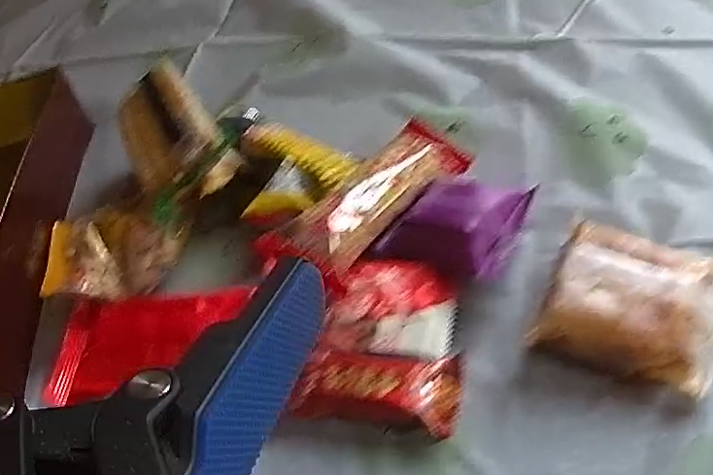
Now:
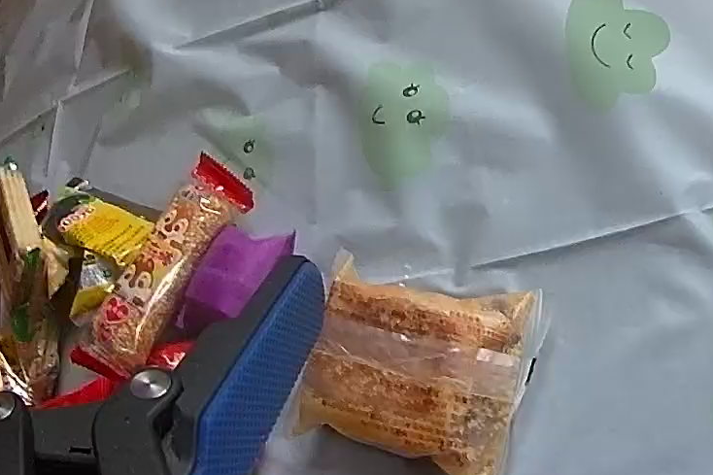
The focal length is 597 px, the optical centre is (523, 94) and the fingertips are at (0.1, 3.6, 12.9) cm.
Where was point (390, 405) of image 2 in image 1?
[632, 315]
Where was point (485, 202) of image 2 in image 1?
[676, 203]
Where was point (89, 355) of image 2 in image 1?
[283, 244]
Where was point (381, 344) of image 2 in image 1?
[626, 269]
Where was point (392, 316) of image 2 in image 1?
[632, 253]
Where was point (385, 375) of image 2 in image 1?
[630, 292]
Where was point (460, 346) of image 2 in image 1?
[686, 279]
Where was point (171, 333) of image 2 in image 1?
[376, 251]
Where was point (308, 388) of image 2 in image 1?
[560, 298]
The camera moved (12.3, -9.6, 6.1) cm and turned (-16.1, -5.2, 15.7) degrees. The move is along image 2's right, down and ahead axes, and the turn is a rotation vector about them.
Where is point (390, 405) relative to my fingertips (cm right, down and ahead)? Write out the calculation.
In image 1: (632, 315)
Lens distortion: too large to triangulate
Depth ≈ 17.5 cm
Right of the camera ≈ -4.4 cm
Down from the camera ≈ 10.3 cm
From the fingertips = (right, down, depth) - fingertips = (-4.4, 10.3, 17.5) - (0.1, 3.6, 12.9) = (-4.5, 6.7, 4.6) cm
If I closed now, would that point be between the fingertips? no
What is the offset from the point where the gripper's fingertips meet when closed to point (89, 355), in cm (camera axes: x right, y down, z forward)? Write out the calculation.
In image 1: (283, 244)
Lens distortion: too large to triangulate
Depth ≈ 19.0 cm
Right of the camera ≈ -18.8 cm
Down from the camera ≈ 11.3 cm
From the fingertips = (right, down, depth) - fingertips = (-18.8, 11.3, 19.0) - (0.1, 3.6, 12.9) = (-18.9, 7.7, 6.1) cm
If I closed now, would that point be between the fingertips? no
